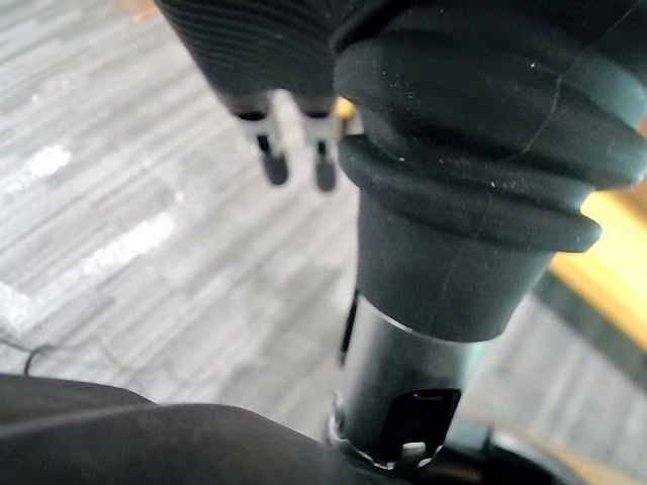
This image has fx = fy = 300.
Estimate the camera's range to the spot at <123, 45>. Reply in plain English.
From the viewpoint of this photo, the spot at <123, 45> is 755 millimeters away.
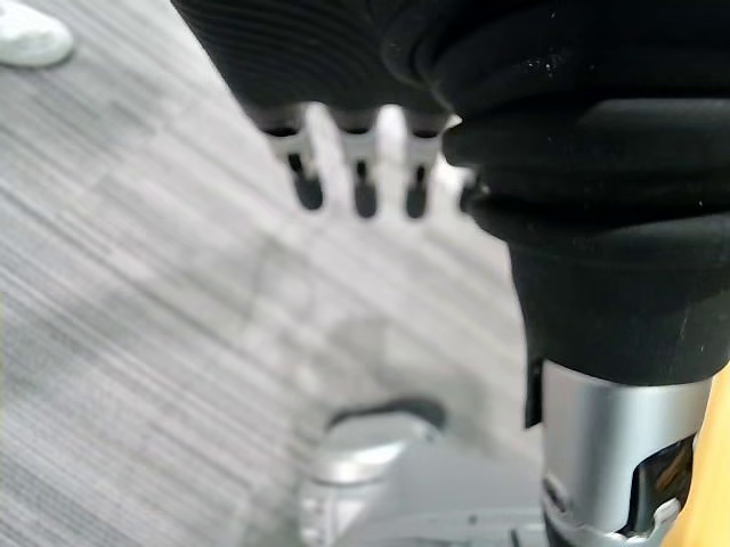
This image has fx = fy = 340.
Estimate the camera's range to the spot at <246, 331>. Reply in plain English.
From the viewpoint of this photo, the spot at <246, 331> is 512 millimeters away.
